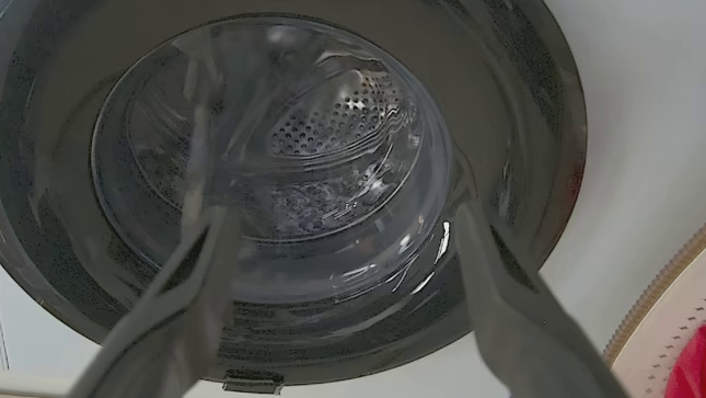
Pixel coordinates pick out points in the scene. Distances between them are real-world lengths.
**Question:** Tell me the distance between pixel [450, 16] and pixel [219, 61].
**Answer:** 18.3 centimetres

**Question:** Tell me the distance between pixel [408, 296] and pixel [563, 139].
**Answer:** 21.5 centimetres

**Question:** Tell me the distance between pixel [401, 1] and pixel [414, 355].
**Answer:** 36.1 centimetres

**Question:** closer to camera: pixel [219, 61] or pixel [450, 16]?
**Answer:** pixel [450, 16]

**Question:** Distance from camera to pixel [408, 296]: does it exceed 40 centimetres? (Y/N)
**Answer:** Y

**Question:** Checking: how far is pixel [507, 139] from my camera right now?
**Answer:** 38.8 centimetres

